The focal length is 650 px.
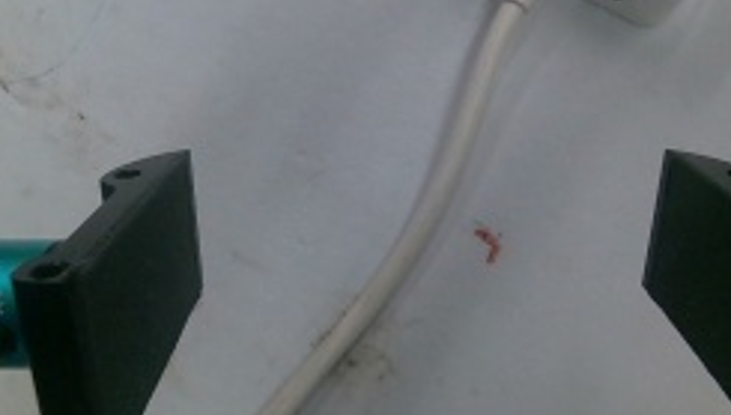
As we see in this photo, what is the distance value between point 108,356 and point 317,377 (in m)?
0.13

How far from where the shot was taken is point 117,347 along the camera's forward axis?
0.08 meters

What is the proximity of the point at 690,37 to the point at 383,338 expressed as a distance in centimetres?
13.3

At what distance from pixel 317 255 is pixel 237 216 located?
29 mm

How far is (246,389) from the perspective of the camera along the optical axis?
0.20m

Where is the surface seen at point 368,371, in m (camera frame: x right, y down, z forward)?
(0.001, 0.051, 0.202)

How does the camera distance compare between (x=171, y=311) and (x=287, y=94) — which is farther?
(x=287, y=94)

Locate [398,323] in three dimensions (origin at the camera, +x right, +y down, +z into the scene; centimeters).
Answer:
(1.0, 3.6, 20.2)

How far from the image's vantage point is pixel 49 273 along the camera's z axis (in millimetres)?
75

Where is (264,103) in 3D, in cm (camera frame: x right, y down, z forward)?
(-3.3, -3.4, 21.0)

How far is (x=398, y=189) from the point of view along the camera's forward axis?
20.4cm

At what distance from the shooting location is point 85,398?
0.08 metres

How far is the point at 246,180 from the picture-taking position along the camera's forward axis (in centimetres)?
20.9

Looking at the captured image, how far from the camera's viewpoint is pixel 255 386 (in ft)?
0.67

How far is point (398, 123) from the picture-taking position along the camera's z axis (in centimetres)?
20.5

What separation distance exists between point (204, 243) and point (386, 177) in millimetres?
62

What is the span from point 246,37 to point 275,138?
3.6cm

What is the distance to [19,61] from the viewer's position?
220 mm

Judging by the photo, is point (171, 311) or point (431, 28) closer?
point (171, 311)
